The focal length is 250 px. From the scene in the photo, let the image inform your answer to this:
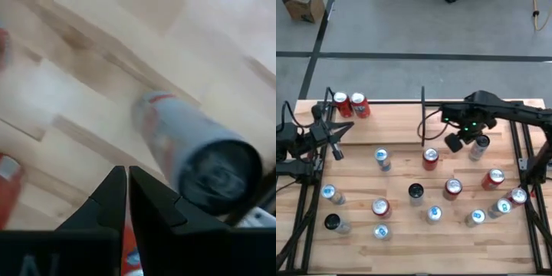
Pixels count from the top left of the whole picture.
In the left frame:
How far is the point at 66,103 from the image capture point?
0.276m

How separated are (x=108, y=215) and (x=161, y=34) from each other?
24.6cm

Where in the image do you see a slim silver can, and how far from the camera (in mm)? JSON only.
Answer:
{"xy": [200, 160], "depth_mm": 154}

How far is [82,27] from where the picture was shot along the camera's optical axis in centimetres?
25.2

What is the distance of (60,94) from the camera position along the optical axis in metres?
0.271

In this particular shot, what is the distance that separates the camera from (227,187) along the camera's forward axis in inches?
6.42

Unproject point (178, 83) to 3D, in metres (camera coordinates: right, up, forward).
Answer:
(0.045, 0.063, 0.292)

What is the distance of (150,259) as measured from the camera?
0.246ft

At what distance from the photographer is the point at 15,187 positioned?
0.252 m

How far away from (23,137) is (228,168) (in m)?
0.226

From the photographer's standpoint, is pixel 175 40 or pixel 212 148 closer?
pixel 212 148

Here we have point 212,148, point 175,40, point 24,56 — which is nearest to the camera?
point 212,148

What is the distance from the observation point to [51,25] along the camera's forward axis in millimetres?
245

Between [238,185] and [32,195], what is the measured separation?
0.819ft

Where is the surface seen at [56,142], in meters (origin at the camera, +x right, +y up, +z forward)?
(-0.099, -0.006, 0.290)

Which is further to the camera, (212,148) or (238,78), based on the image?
(238,78)

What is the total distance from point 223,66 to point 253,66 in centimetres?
3.6

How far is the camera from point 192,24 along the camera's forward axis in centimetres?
27.2
